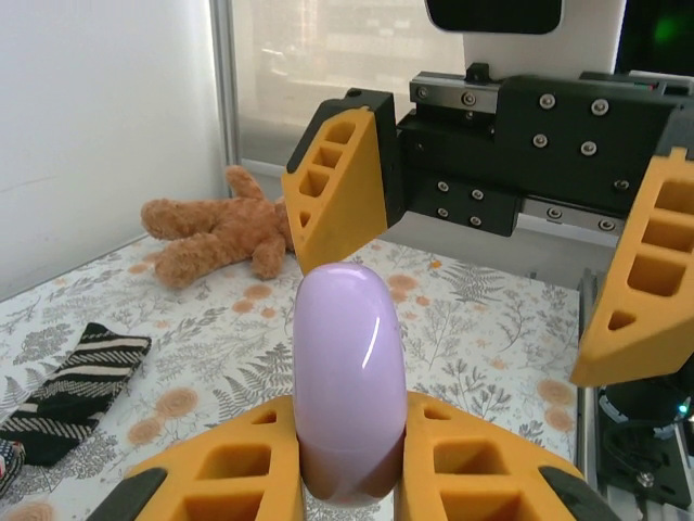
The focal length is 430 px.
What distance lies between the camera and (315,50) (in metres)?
0.824

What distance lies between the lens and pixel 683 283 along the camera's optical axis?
10.1 cm

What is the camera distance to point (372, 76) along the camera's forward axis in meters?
0.802

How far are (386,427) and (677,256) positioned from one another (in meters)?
0.086

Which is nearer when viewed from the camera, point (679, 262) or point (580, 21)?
point (679, 262)

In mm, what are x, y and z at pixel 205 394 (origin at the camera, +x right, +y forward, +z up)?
(-144, 448, -141)

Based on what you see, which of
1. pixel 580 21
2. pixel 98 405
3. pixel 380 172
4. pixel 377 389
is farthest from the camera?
pixel 98 405

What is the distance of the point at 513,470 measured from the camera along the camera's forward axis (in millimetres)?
65

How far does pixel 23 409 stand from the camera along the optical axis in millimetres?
411

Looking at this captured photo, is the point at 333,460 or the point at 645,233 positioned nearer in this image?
the point at 333,460

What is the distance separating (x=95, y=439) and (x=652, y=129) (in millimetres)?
467

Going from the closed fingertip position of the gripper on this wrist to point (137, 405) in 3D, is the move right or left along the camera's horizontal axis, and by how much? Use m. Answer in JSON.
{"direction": "left", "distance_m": 0.211}

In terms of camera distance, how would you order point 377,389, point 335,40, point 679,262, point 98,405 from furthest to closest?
point 335,40 → point 98,405 → point 679,262 → point 377,389

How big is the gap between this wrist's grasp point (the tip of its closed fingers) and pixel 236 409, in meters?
0.375

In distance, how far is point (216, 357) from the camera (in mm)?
498

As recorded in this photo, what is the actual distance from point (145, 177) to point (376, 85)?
47.0cm

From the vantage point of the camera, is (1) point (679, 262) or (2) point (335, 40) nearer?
(1) point (679, 262)

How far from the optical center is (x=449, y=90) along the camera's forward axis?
16.8cm

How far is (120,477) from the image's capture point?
61 mm

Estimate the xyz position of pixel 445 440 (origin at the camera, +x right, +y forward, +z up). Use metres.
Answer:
(0.017, 0.071, -0.030)

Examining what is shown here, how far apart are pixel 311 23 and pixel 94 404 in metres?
0.730

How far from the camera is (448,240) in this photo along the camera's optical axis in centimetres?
85.7

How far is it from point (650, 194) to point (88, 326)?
574 mm

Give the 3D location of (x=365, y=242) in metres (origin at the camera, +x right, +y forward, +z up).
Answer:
(0.010, 0.183, 0.008)

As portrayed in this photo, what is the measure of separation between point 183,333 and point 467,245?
0.556 m

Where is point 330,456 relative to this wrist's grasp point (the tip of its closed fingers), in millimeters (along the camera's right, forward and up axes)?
(-4, -21, 2)

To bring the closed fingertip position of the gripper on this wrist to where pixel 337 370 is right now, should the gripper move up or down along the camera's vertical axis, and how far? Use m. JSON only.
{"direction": "up", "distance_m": 0.017}
